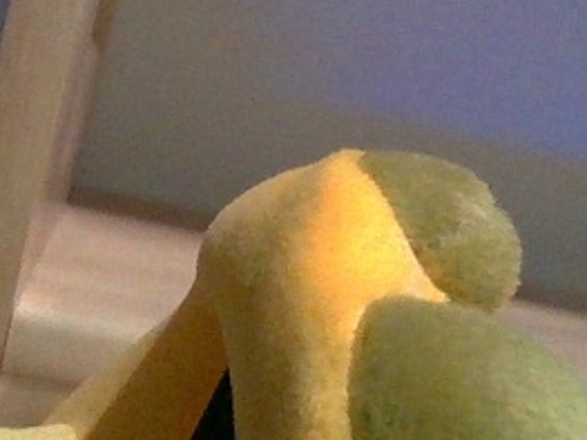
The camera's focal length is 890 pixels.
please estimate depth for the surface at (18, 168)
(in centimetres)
19.7 cm
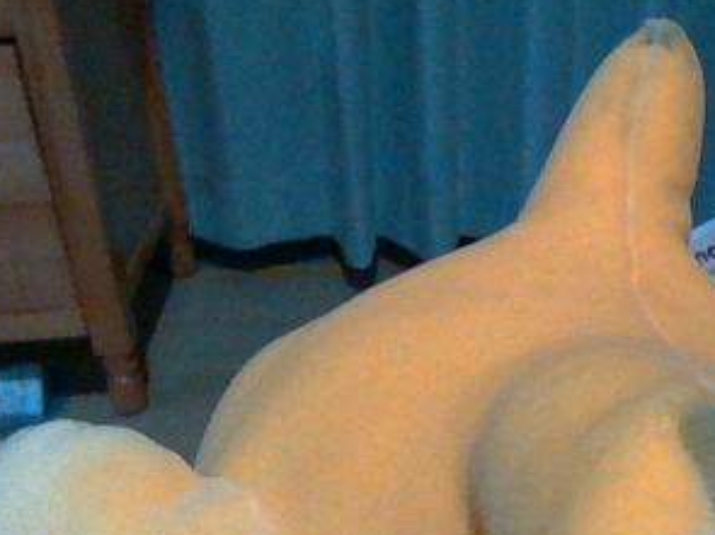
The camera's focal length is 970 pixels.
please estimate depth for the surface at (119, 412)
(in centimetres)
108.7 cm
